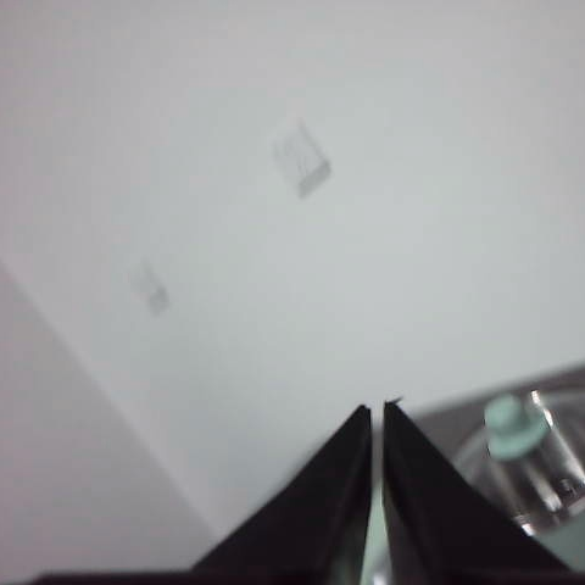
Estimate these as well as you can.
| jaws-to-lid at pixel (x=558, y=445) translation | Right by 14.3 cm, down by 19.5 cm, forward by 25.2 cm. |
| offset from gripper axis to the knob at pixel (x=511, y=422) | Right by 9.8 cm, down by 15.9 cm. |
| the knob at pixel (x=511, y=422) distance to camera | 39.5 cm. |
